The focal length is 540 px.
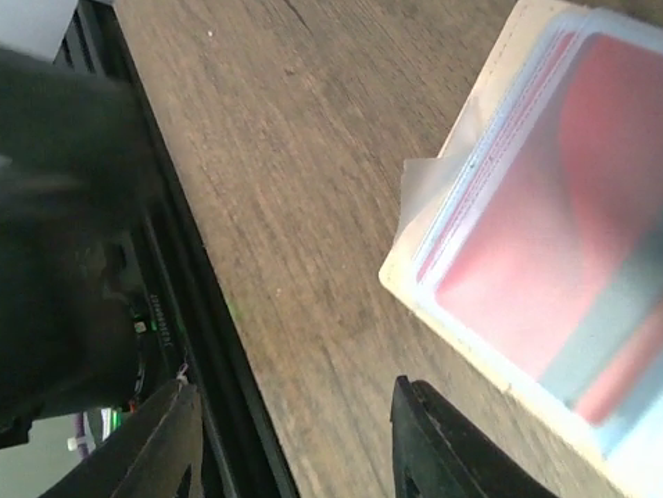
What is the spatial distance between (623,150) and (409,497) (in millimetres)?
102

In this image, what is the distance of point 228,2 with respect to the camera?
0.907ft

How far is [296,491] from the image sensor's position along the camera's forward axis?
0.236 metres

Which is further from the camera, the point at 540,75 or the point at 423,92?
the point at 423,92

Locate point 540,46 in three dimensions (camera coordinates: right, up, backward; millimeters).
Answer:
(59, 58, -155)

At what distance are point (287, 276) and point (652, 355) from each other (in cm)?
14.2

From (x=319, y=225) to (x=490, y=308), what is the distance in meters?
0.088

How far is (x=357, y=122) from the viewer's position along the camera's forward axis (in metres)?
0.213

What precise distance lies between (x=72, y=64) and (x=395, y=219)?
37.1 cm

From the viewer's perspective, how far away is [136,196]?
59 mm

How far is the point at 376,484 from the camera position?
0.671 feet

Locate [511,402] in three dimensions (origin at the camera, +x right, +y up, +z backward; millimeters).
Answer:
(54, -46, -170)

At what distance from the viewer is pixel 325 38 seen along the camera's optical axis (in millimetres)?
226

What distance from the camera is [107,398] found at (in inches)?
11.38

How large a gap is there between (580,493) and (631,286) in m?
0.060

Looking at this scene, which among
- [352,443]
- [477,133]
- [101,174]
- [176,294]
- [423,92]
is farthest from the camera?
[176,294]

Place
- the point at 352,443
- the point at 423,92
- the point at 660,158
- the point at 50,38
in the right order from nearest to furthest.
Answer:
the point at 660,158, the point at 423,92, the point at 352,443, the point at 50,38

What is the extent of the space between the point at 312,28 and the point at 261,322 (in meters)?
0.134

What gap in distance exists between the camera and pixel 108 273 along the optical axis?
13.43 inches

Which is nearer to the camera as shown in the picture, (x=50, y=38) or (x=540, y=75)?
(x=540, y=75)

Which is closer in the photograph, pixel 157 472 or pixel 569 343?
pixel 157 472

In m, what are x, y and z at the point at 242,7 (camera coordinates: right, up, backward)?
(-0.046, 0.124, -0.268)

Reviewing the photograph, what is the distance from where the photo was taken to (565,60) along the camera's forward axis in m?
0.150
